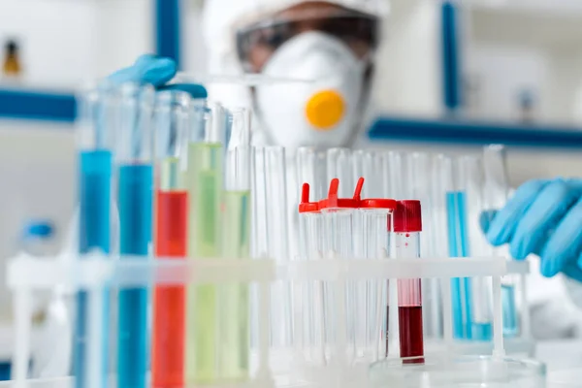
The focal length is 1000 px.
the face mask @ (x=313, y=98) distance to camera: 0.93 metres
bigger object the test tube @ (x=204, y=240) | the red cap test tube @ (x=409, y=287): the test tube
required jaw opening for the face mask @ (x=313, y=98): 0.11 metres
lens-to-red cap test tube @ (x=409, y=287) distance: 0.58 metres
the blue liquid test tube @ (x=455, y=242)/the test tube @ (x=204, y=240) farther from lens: the blue liquid test tube
